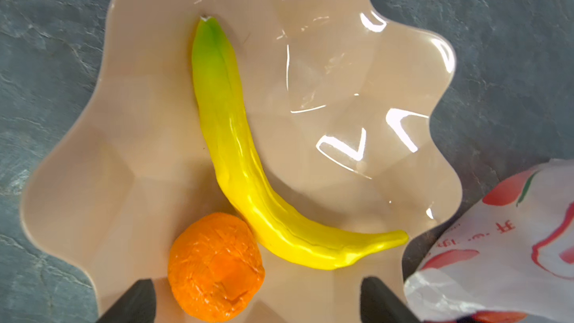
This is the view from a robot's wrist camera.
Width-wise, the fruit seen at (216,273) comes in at 5.5 cm.
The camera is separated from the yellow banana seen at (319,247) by 18.0 cm.
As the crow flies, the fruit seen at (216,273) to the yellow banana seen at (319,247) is 7.2 cm.
